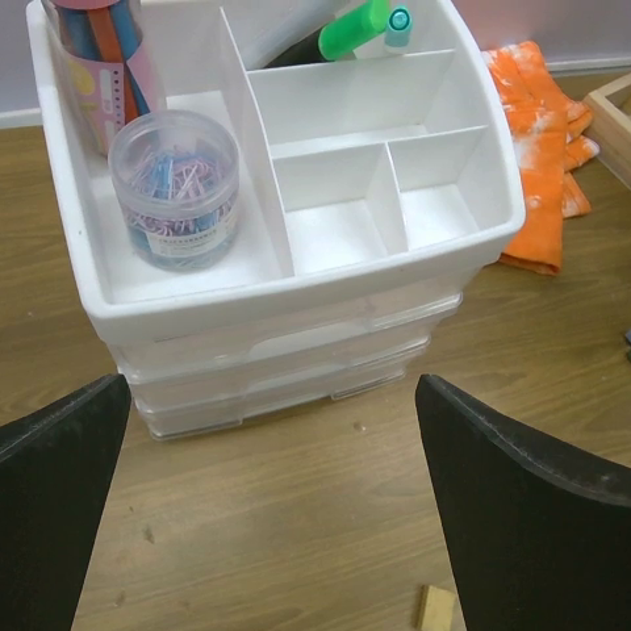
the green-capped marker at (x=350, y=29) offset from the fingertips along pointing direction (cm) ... 19.9
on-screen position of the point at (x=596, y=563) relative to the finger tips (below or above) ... below
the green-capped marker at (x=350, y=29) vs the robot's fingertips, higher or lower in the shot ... higher
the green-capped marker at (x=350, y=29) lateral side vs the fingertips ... right
